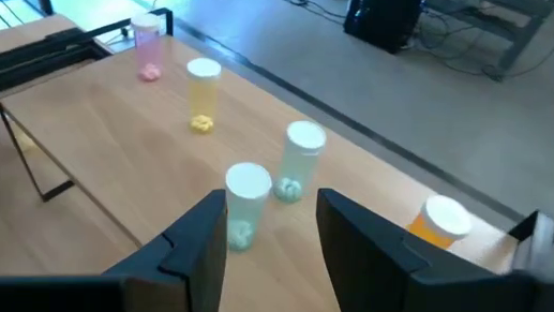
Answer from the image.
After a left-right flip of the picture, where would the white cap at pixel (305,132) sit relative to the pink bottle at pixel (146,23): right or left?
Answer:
Left
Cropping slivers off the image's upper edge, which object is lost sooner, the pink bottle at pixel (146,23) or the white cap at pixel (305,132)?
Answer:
The pink bottle
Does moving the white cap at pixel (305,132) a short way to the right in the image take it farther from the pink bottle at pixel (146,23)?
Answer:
Yes
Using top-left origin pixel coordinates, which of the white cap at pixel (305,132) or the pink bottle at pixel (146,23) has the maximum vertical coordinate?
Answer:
The white cap
